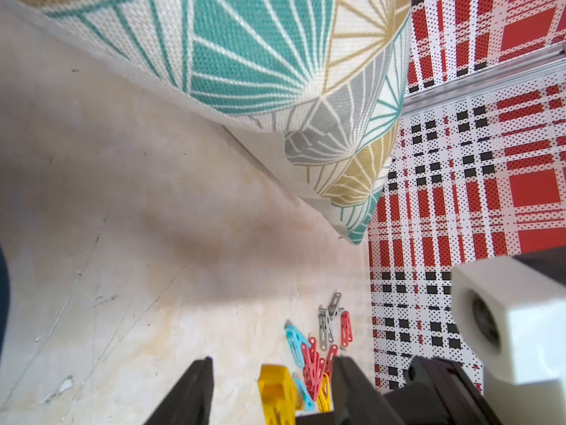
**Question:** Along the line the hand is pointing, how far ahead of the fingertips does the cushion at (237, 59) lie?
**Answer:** 7.0 centimeters

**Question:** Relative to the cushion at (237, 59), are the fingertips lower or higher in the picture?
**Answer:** lower

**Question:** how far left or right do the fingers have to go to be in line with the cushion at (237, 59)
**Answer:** 1.5 centimeters to the left

